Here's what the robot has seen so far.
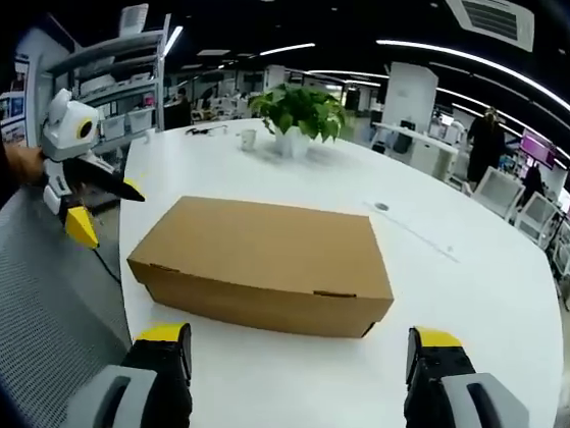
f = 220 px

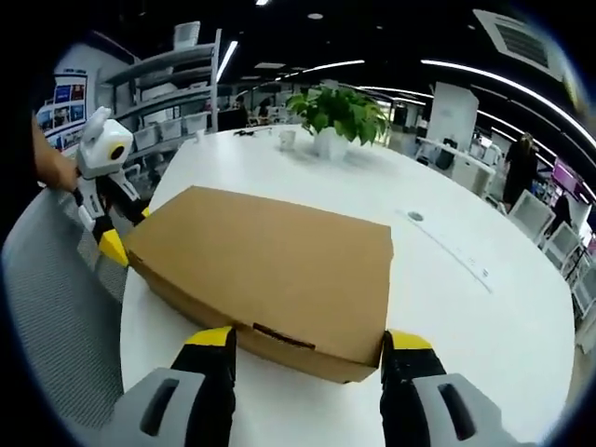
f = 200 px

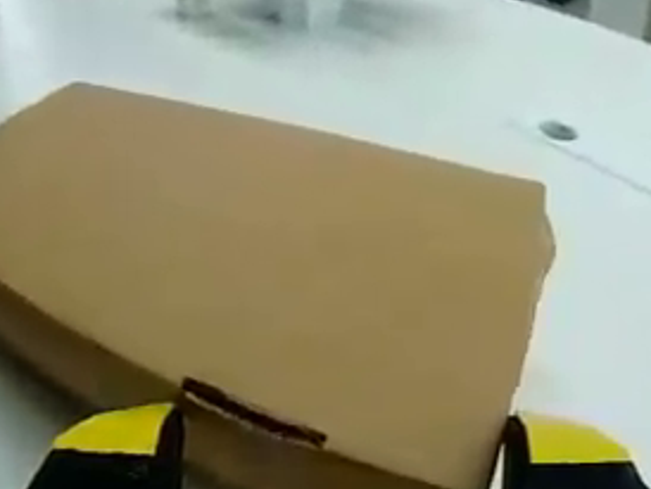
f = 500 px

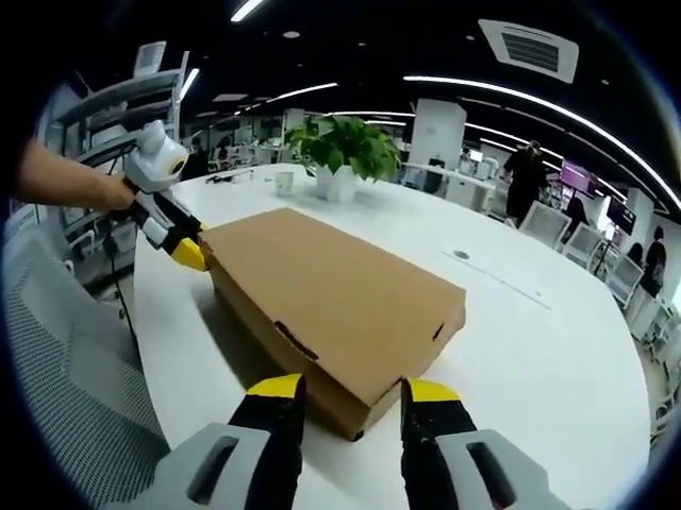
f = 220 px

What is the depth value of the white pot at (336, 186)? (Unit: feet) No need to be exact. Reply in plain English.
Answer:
About 2 feet from the camera.
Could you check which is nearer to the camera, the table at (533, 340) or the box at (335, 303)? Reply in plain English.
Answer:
That's the box.
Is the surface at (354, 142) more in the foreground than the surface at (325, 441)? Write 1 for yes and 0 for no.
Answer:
0
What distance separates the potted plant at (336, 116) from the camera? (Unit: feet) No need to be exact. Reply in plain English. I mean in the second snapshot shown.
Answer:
2 feet or so.
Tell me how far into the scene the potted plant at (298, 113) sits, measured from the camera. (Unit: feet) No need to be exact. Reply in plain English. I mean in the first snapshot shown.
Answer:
It's 2 feet away.
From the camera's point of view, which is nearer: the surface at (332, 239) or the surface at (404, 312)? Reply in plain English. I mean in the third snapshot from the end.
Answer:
The surface at (332, 239) is closer.
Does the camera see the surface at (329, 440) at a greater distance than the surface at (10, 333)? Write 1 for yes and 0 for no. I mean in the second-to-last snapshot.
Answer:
0
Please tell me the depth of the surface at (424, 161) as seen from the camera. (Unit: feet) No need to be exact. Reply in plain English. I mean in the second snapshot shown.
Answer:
The camera is 11 feet from the surface at (424, 161).
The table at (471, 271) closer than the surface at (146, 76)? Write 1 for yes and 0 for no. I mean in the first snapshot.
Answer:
1
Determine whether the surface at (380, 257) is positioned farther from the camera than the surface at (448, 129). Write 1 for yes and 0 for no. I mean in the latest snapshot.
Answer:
0
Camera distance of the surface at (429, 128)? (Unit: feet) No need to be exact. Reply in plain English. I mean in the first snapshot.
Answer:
Close to 14 feet.
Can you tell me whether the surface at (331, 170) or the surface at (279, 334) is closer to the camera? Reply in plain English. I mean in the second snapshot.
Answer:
That would be the surface at (279, 334).
